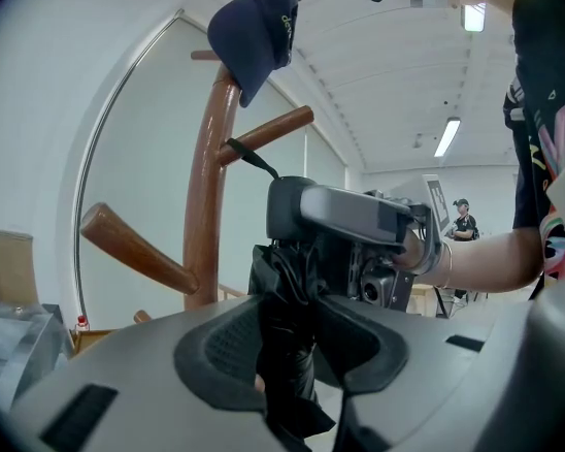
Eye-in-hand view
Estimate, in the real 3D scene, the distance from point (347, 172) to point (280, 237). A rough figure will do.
144 inches
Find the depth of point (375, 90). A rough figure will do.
59 inches
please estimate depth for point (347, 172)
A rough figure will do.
127 inches
